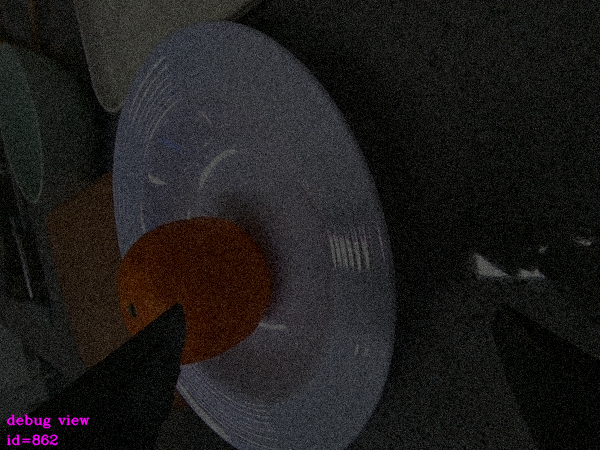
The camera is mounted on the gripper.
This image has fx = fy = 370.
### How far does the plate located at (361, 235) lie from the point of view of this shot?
12.8 cm.

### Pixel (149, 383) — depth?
8.1 cm.

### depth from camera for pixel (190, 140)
21.2 cm.

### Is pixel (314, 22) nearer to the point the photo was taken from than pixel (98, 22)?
Yes.

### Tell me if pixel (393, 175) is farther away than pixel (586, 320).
Yes.

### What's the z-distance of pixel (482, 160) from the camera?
12.5 cm.

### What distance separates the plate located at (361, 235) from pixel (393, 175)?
3.5 cm.

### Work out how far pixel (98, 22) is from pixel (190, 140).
17.3 cm.

